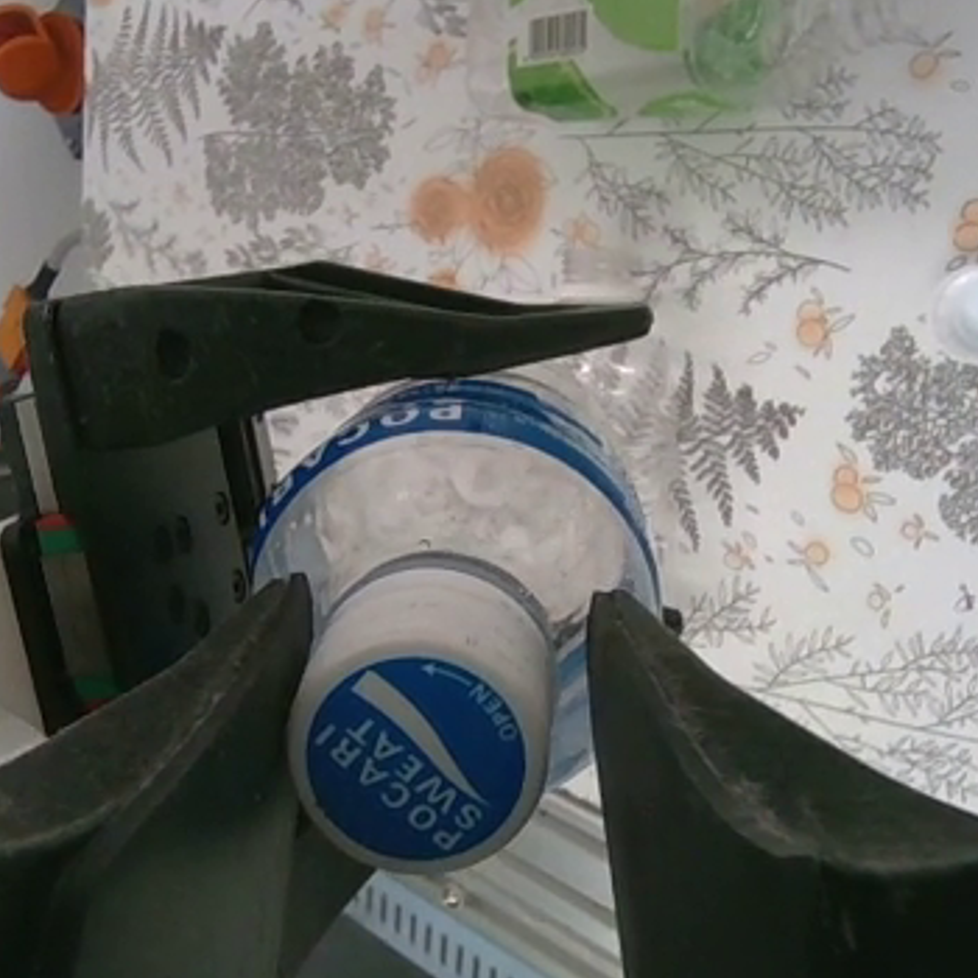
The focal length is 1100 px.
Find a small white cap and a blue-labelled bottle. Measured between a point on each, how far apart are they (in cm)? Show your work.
Small white cap: at (428, 685), depth ≈ 12.0 cm
Blue-labelled bottle: at (459, 523), depth ≈ 15.3 cm
Offset in the image plane ≈ 1.6 cm
Depth offset = 15.3 − 12.0 = 3.3 cm
Distance = √(offset in the image plane² + depth offset²) = √(1.6² + 3.3²) = 3.7 cm
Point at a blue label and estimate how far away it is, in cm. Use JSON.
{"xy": [414, 741], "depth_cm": 12.1}
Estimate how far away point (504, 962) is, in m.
0.53
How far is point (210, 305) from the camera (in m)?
0.17
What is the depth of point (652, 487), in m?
0.45
